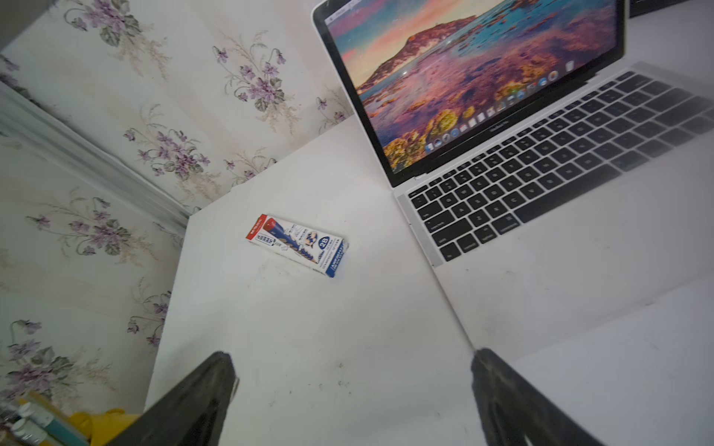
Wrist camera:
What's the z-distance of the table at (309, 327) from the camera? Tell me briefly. 295 mm.
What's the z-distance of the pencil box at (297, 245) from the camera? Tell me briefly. 352 mm.
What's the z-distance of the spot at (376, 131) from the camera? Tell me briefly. 303 mm.
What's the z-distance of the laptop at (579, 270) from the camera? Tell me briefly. 209 mm.
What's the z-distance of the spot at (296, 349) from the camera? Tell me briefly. 287 mm.
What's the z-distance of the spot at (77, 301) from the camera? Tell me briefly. 371 mm.
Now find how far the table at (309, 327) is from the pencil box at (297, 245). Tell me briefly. Close to 107 mm.
